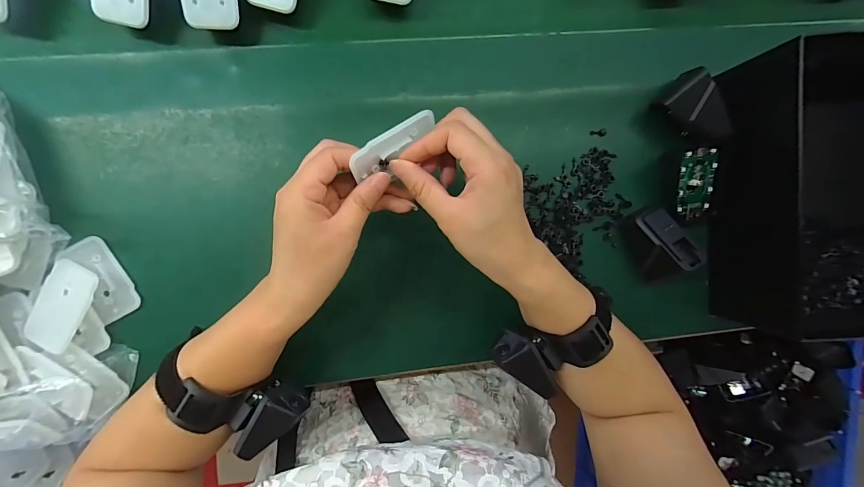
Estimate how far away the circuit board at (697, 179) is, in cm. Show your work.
Endpoints: (701, 147), (691, 220)
True span ≈ 6.8 cm
Span in the image = √((701 − 691)² + (220 − 147)²) = 74 px
Focal length ≈ 370 px
Depth = focal length × true span ÷ span in the image = 370 × 6.8 ÷ 74 = 34.0 cm
